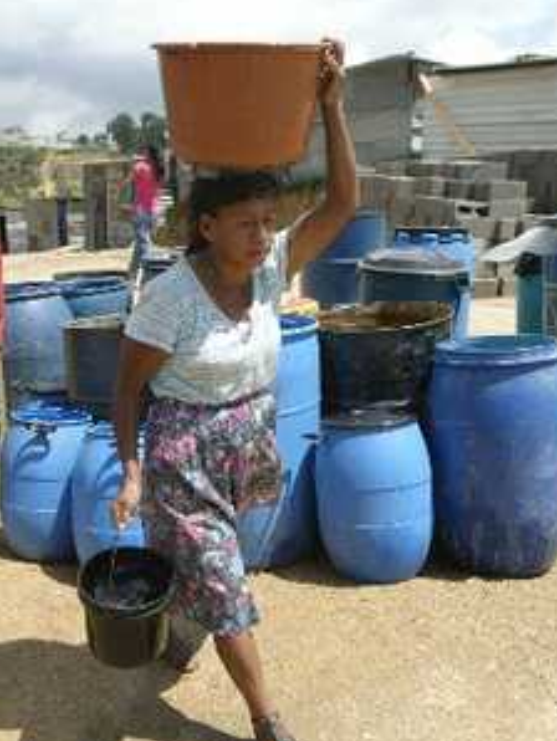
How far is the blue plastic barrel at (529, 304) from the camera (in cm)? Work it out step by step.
Edges: (528, 275), (530, 334)
True size: about 38.2 cm
Size in pixels = sqrt((530 - 528)^2 + (334 - 275)^2) = 59 px
Focal length: about 830 px
Depth = focal length * true size / size in pixels = 830 * 38.2 / 59 = 537.4 cm
